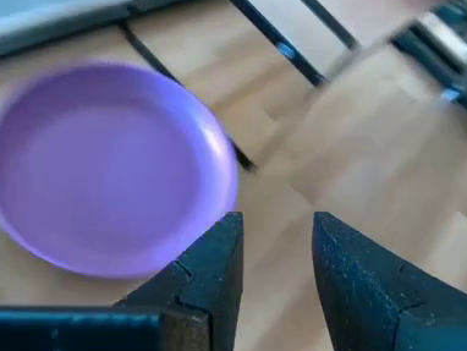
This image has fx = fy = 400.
Laterally, the purple plate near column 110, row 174 lies away from the gripper tips by 0.13 m left.
The approach depth from the fingertips to the purple plate is about 0.21 m.
